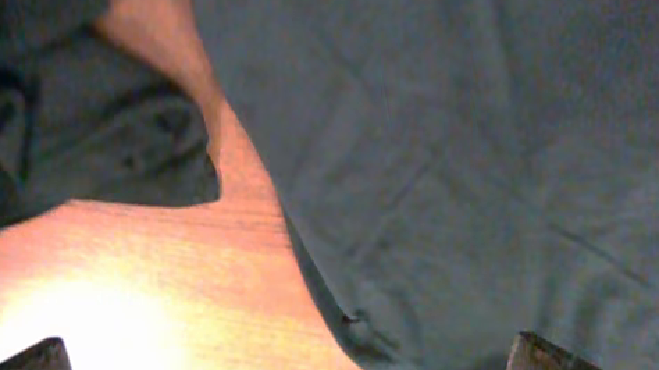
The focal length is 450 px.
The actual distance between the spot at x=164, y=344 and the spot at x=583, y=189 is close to 31.4 centimeters.
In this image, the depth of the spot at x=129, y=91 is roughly 29.3 centimeters.
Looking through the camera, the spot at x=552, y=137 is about 31.0 centimeters away.
